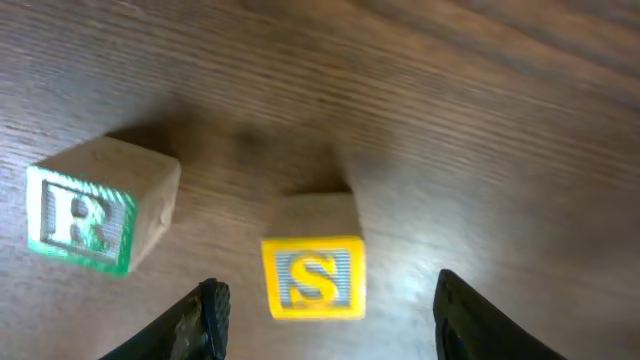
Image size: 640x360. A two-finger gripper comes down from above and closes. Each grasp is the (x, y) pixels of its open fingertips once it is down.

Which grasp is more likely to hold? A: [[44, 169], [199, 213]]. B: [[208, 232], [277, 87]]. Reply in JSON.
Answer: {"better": "A", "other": "misses"}

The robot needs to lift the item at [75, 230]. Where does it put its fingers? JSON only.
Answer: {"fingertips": [[168, 121], [171, 268]]}

